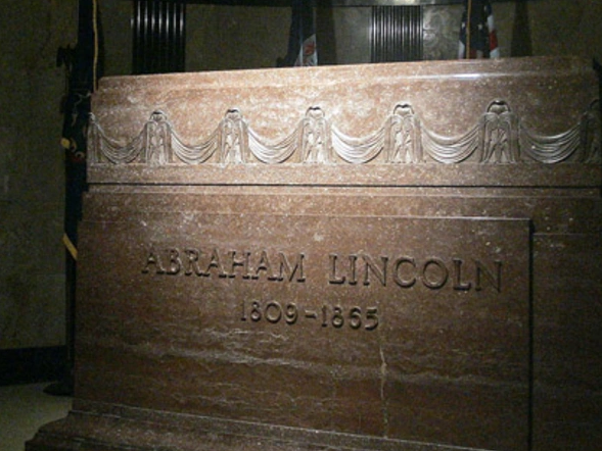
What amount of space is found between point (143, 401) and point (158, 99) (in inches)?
50.5

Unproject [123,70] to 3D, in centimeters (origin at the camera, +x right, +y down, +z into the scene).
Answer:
(-138, -121, 693)

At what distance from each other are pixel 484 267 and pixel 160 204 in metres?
1.43

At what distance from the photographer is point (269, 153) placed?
3487mm

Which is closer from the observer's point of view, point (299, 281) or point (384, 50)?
point (299, 281)

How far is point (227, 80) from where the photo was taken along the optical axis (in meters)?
3.63

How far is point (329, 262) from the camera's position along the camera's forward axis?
334 cm

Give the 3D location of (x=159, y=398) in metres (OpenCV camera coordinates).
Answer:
(-0.59, 0.73, 3.66)

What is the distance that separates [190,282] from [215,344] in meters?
0.28

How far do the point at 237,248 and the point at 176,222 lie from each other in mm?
316

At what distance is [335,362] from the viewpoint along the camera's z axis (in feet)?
10.9

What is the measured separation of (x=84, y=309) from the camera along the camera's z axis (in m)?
3.87

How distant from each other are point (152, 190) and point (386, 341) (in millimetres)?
1232

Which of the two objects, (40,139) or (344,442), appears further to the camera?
(40,139)

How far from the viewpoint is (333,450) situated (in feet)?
10.7

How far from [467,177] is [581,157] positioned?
0.41 metres

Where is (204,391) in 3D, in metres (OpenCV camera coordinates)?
(-0.39, 0.68, 3.56)

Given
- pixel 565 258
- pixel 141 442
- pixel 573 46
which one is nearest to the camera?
pixel 565 258

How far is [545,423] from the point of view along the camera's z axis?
296 cm

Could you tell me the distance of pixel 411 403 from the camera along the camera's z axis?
10.4 ft

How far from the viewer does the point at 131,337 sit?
12.3 feet

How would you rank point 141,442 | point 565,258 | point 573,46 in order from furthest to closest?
point 573,46 > point 141,442 > point 565,258

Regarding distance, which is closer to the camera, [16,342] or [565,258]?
[565,258]
